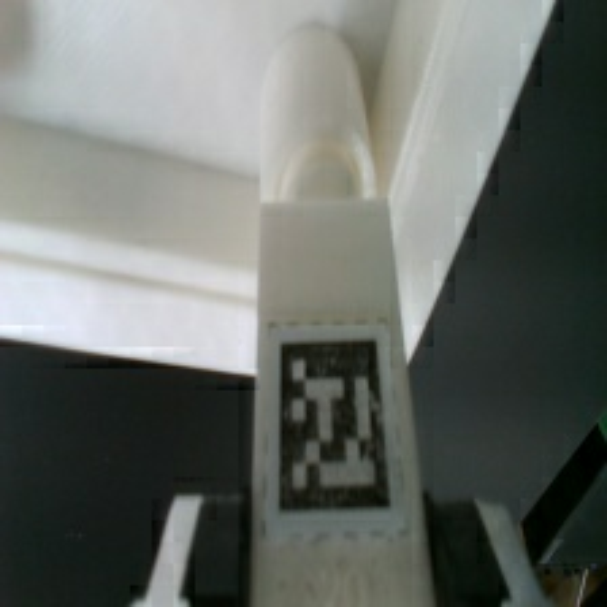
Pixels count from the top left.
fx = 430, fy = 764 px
Depth estimate for the spot at x=391, y=294, please. Answer in a sentence.
It's 3.2 in away.
distance camera the leg at x=331, y=326
Tell me briefly.
Approximately 3.1 in.
Please determine how far apart the spot at x=340, y=153 and the leg at x=331, y=326 are. Answer in a sentence.
My estimate is 1.7 in.
please estimate depth for the spot at x=407, y=318
Tell me briefly.
Close to 5.8 in.
Depth comparison between the spot at x=340, y=153 and the spot at x=564, y=437: which is farther? Tell me briefly.
The spot at x=564, y=437, by depth.
Depth to the spot at x=52, y=166, please. Answer in a sentence.
I'd say 5.1 in.
how far away is the spot at x=564, y=437 from the spot at x=535, y=470
Answer in a sentence.
The distance is about 0.9 in.
